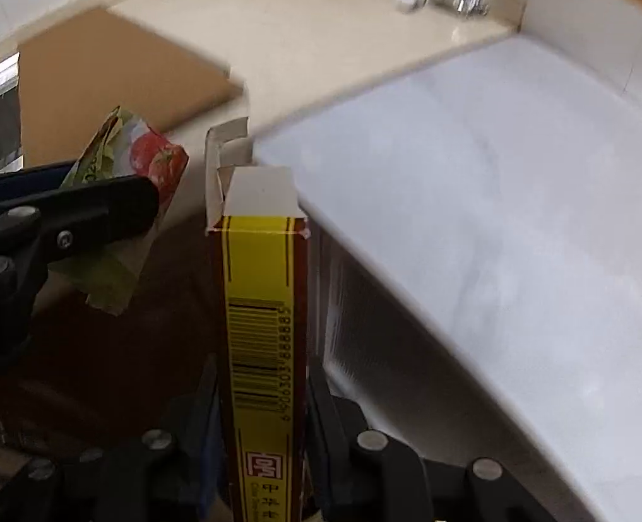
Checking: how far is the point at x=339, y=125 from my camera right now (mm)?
232
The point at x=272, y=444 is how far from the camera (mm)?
85
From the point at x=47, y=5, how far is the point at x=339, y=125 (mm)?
603
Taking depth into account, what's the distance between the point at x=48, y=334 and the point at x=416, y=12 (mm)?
479
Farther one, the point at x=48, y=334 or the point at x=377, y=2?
point at x=377, y=2
